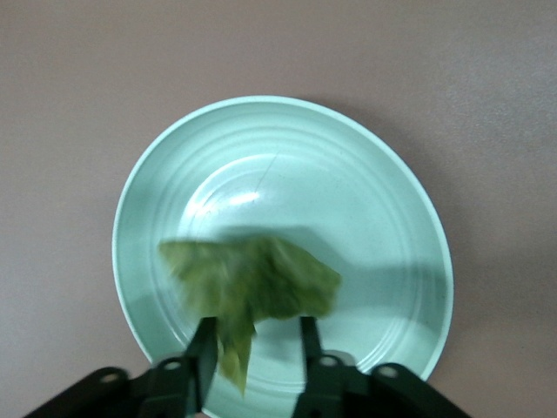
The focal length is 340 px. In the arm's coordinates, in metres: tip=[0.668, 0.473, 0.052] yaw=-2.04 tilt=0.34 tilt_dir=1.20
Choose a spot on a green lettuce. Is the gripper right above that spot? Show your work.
Green lettuce: pixel (252, 279)
Where the gripper would land: (273, 313)
Error right in the picture: about -0.010 m
Error up in the picture: about 0.021 m
Picture right, in the arm's axes = (cos(yaw), sin(yaw)) = (cos(-2.04), sin(-2.04)) = (-0.452, -0.892)
Picture up, in the arm's axes = (-sin(yaw), cos(yaw)) = (0.892, -0.452)
Move = error right * picture right + error up * picture up = -0.010 * (-0.452, -0.892) + 0.021 * (0.892, -0.452) = (0.023, -0.001) m
Target = tip + move = (0.668, 0.473) + (0.023, -0.001) = (0.691, 0.472) m
Distance to move = sqrt(0.023^2 + (-0.001)^2) = 0.023 m
Lined up (within 0.02 m)? 0.023 >= 0.02, so no
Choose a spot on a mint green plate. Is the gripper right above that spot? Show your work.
Mint green plate: pixel (373, 192)
Where the gripper would land: (273, 313)
Error right in the picture: about 0.050 m
Error up in the picture: about 0.066 m
Picture right, in the arm's axes = (cos(yaw), sin(yaw)) = (cos(-2.04), sin(-2.04)) = (-0.452, -0.892)
Picture up, in the arm's axes = (-sin(yaw), cos(yaw)) = (0.892, -0.452)
Move = error right * picture right + error up * picture up = 0.050 * (-0.452, -0.892) + 0.066 * (0.892, -0.452) = (0.036, -0.074) m
Target = tip + move = (0.668, 0.473) + (0.036, -0.074) = (0.704, 0.399) m
Distance to move = sqrt(0.036^2 + (-0.074)^2) = 0.082 m
Lined up (within 0.02 m)? 0.082 >= 0.02, so no
